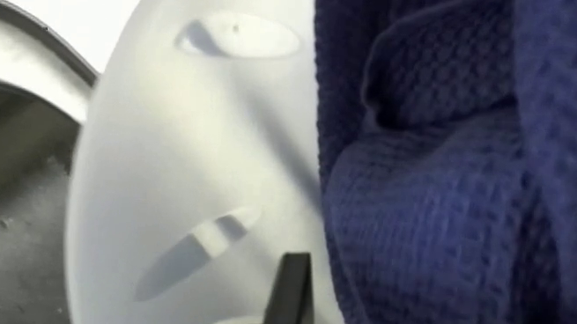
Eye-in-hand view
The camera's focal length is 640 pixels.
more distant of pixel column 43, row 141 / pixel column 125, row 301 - pixel column 43, row 141
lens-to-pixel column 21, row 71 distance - 20.9 centimetres
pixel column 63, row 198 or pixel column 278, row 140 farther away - pixel column 63, row 198
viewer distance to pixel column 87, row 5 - 19.4 centimetres
